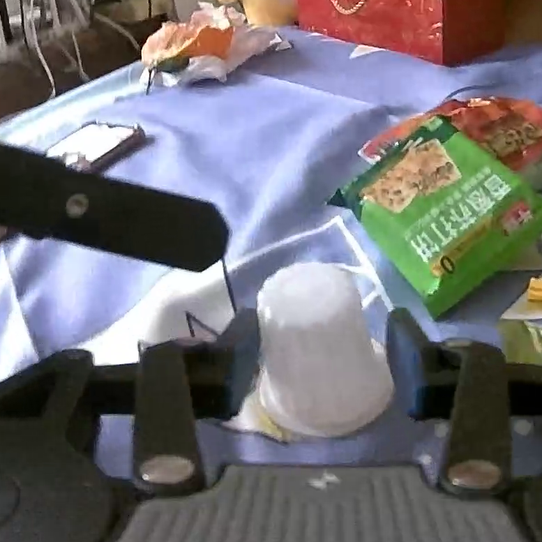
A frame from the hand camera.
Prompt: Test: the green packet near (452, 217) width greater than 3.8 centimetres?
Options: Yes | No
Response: Yes

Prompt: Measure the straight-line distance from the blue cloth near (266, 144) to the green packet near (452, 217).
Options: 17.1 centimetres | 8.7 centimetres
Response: 17.1 centimetres

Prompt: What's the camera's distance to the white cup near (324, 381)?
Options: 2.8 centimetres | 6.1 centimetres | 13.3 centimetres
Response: 13.3 centimetres

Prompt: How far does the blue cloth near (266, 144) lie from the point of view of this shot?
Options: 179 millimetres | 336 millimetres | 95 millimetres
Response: 336 millimetres

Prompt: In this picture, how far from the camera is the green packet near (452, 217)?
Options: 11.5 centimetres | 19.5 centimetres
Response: 19.5 centimetres

